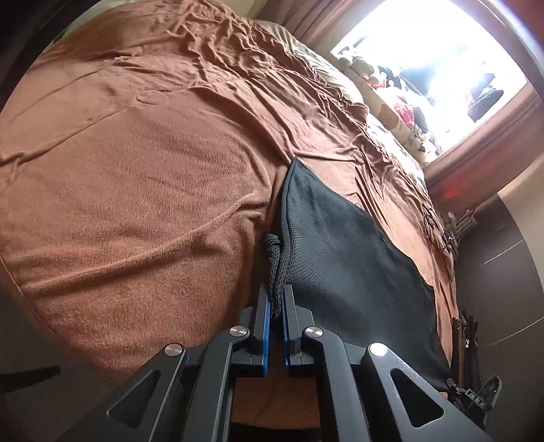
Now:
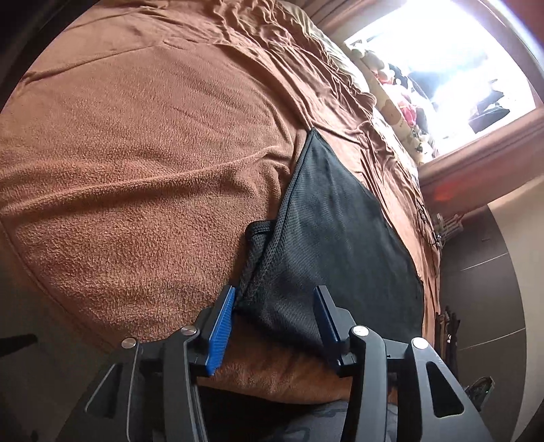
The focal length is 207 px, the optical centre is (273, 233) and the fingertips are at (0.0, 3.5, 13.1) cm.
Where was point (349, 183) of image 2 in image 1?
[336, 205]
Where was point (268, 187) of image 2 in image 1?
[242, 241]
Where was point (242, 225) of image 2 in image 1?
[216, 283]
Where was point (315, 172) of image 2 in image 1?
[299, 201]
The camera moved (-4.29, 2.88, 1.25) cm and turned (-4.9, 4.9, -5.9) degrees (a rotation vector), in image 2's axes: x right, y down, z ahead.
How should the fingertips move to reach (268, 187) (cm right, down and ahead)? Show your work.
In image 1: (242, 241)
Lens distortion: small
Without the rotation = (242, 241) rotated by (4.9, -4.9, 5.9) degrees = (224, 219)
Shift in x = 224 − 268 = -44 px
Pixels from centre = 224 − 273 = -49 px
Depth = (focal length × move right − pixels from centre × move ahead) ÷ shift = (207 × (-4.29) − (-49) × 1.25) ÷ (-44) = (-888.03 − (-61.25)) ÷ (-44) = -826.78 ÷ (-44) = 18.8 cm
Right of the camera = (x − centre x) × depth ÷ focal length = (268 − 273) × 18.8 ÷ 207 = -0.5 cm
Down from the camera = (y − centre y) × depth ÷ focal length = (187 − 233) × 18.8 ÷ 207 = -4.2 cm
From the fingertips = (right, down, depth) − fingertips = (-0.5, -4.2, 18.8) − (0.0, 3.5, 13.1) = (-0.5, -7.7, 5.7) cm
If I closed now, would that point be between the fingertips? no
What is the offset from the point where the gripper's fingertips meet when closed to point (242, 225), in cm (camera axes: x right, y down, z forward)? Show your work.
In image 1: (216, 283)
Lens distortion: small
Without the rotation = (216, 283) rotated by (4.9, -4.9, 5.9) degrees = (193, 259)
Shift in x = 193 − 242 = -49 px
Pixels from centre = 193 − 273 = -80 px
Depth = (focal length × move right − pixels from centre × move ahead) ÷ shift = (207 × (-4.29) − (-80) × 1.25) ÷ (-49) = (-888.03 − (-100)) ÷ (-49) = -788.03 ÷ (-49) = 16.1 cm
Right of the camera = (x − centre x) × depth ÷ focal length = (242 − 273) × 16.1 ÷ 207 = -2.4 cm
Down from the camera = (y − centre y) × depth ÷ focal length = (225 − 233) × 16.1 ÷ 207 = -0.6 cm
From the fingertips = (right, down, depth) − fingertips = (-2.4, -0.6, 16.1) − (0.0, 3.5, 13.1) = (-2.4, -4.1, 3.0) cm
If I closed now, would that point be between the fingertips? no
